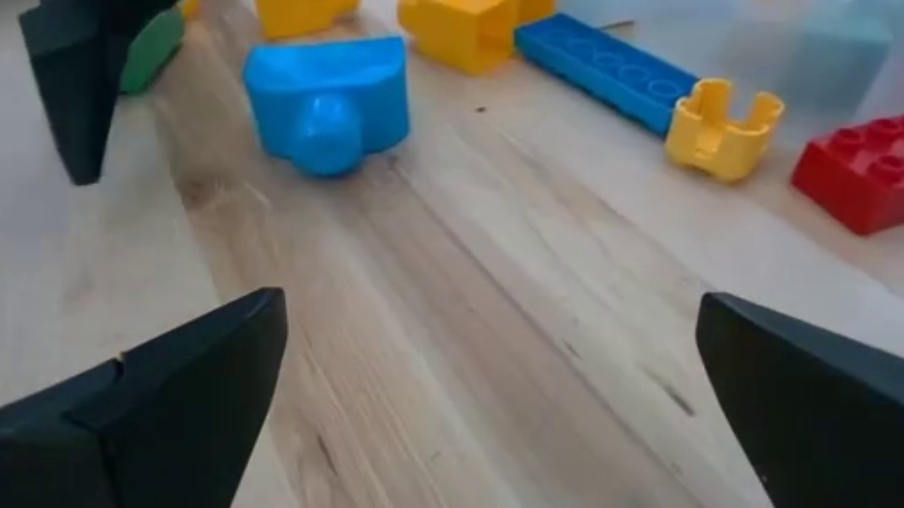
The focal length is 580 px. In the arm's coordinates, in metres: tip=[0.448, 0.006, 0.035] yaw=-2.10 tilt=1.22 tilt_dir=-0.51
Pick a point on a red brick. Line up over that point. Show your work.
Red brick: at (903, 161)
Spot straight below the gripper: (498, 450)
Offset right in the picture ≈ 0.135 m
Offset up in the picture ≈ 0.081 m
Picture right, in the arm's axes = (cos(yaw), sin(yaw)) = (cos(-2.10), sin(-2.10)) = (-0.505, -0.863)
Picture up, in the arm's axes = (-sin(yaw), cos(yaw)) = (0.863, -0.505)
Move = offset right · picture right + offset up · picture up = 0.135 · (-0.505, -0.863) + 0.081 · (0.863, -0.505) = (0.002, -0.157) m
New position = tip + move = (0.448, 0.006) + (0.002, -0.157) = (0.450, -0.151) m
Distance to move = √(0.002² + (-0.157)²) = 0.157 m
Lined up to begin with (within 0.02 m)? 0.157 ≥ 0.02, so no
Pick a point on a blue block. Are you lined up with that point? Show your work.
Blue block: at (330, 95)
Spot straight below the gripper: (498, 450)
Offset right in the picture ≈ -0.054 m
Offset up in the picture ≈ 0.122 m
Picture right, in the arm's axes = (cos(yaw), sin(yaw)) = (cos(-2.10), sin(-2.10)) = (-0.505, -0.863)
Picture up, in the arm's axes = (-sin(yaw), cos(yaw)) = (0.863, -0.505)
Move = offset right · picture right + offset up · picture up = -0.054 · (-0.505, -0.863) + 0.122 · (0.863, -0.505) = (0.133, -0.015) m
New position = tip + move = (0.448, 0.006) + (0.133, -0.015) = (0.581, -0.009) m
Distance to move = √(0.133² + (-0.015)²) = 0.134 m
Lined up (within 0.02 m)? 0.134 ≥ 0.02, so no
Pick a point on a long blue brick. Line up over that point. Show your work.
Long blue brick: at (610, 66)
Spot straight below the gripper: (498, 450)
Offset right in the picture ≈ 0.060 m
Offset up in the picture ≈ 0.166 m
Picture right, in the arm's axes = (cos(yaw), sin(yaw)) = (cos(-2.10), sin(-2.10)) = (-0.505, -0.863)
Picture up, in the arm's axes = (-sin(yaw), cos(yaw)) = (0.863, -0.505)
Move = offset right · picture right + offset up · picture up = 0.060 · (-0.505, -0.863) + 0.166 · (0.863, -0.505) = (0.113, -0.136) m
New position = tip + move = (0.448, 0.006) + (0.113, -0.136) = (0.561, -0.130) m
Distance to move = √(0.113² + (-0.136)²) = 0.177 m
Lined up to begin with (within 0.02 m)? 0.177 ≥ 0.02, so no
